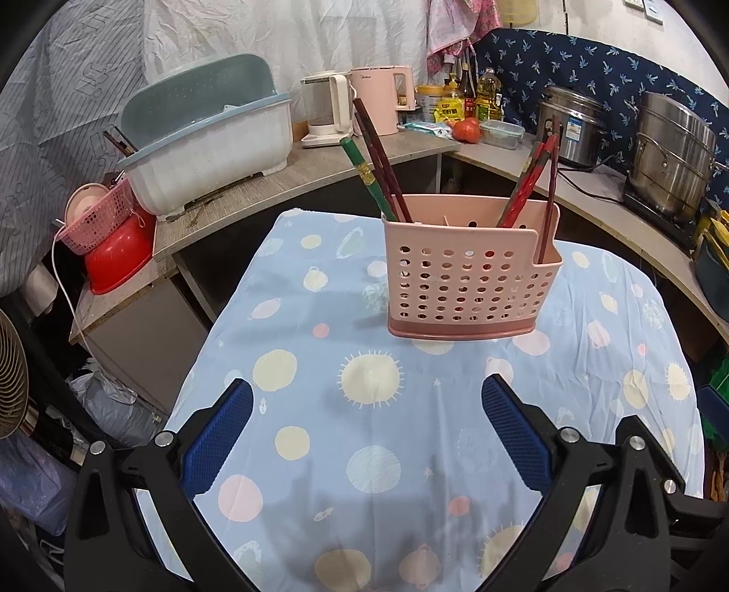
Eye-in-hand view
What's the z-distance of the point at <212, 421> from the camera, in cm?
approximately 7.6 centimeters
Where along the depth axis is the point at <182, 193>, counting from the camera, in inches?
approximately 18.5 inches
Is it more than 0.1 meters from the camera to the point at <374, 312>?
yep
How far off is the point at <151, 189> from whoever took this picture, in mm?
approximately 416 millimeters
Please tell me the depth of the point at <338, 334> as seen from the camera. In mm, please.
approximately 328 millimeters
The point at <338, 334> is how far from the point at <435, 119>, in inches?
approximately 36.1 inches
